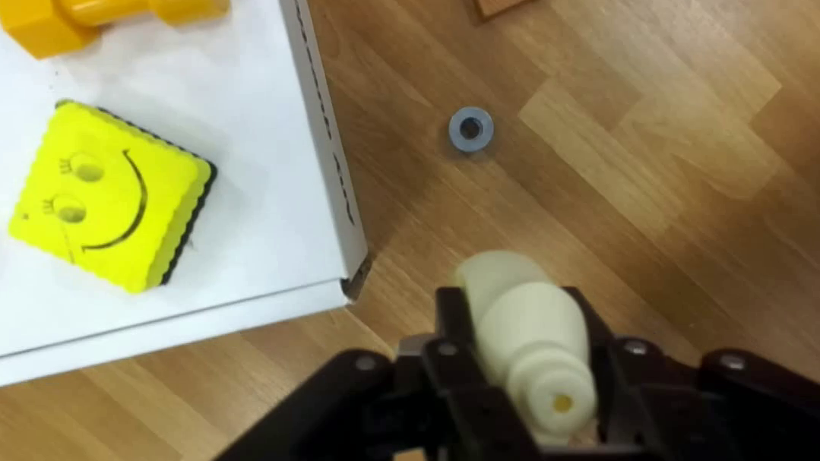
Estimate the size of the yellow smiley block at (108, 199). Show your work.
Physical size ≈ 5.0 cm
Endpoints: (77, 265), (142, 130)
Apparent size = √((142 − 77)² + (265 − 130)²) = 150 px
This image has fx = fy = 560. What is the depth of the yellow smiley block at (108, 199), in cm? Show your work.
Distance from the camera = focal length × physical size / apparent size = 560 × 5.0 / 150 = 18.7 cm
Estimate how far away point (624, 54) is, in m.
0.30
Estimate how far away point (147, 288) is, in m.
0.19
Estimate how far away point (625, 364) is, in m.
0.12
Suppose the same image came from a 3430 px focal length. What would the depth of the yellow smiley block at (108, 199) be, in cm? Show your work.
Distance from the camera = focal length × physical size / apparent size = 3430 × 5.0 / 150 = 114.3 cm
